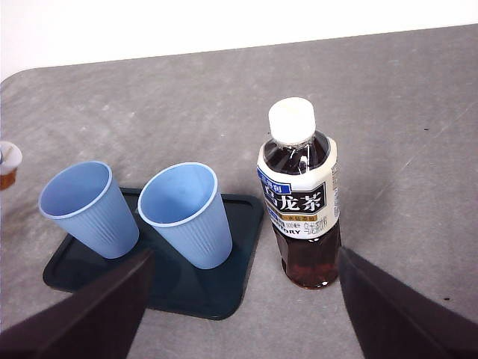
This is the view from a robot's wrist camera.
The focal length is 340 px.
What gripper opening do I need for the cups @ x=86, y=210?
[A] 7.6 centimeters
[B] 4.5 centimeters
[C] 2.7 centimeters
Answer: [A]
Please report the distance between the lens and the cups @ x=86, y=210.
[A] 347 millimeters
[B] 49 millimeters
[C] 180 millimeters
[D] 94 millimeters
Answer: [A]
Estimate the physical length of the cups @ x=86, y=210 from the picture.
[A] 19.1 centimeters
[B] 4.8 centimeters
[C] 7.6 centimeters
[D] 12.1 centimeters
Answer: [D]
